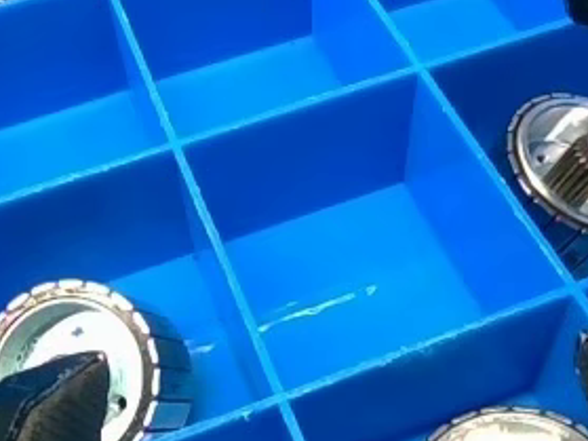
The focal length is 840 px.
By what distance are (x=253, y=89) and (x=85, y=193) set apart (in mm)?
70

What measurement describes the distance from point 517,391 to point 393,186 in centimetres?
5.9

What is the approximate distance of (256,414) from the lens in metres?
0.127

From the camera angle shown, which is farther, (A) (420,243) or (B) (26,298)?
(A) (420,243)

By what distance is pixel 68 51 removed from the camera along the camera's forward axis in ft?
0.659

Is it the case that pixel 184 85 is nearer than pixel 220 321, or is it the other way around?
pixel 220 321

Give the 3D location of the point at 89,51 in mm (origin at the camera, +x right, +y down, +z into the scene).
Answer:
(-50, -41, 203)

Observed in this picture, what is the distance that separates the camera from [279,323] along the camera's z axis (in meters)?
0.176

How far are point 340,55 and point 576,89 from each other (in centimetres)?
5.8

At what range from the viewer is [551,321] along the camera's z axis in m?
0.142

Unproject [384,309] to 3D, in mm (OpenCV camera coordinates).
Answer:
(19, 19, 178)

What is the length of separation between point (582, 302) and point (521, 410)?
2.1 centimetres

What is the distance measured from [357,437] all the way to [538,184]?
61mm

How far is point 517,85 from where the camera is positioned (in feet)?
0.607

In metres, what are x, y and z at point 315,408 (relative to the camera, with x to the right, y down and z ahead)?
(0.003, 0.031, 0.133)

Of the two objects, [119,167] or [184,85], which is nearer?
[119,167]

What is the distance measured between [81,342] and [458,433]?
0.220 ft

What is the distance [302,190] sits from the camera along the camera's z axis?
0.607 ft

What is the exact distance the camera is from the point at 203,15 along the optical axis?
0.210 m

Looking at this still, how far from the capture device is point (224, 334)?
171 millimetres

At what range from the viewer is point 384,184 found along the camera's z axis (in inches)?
7.65
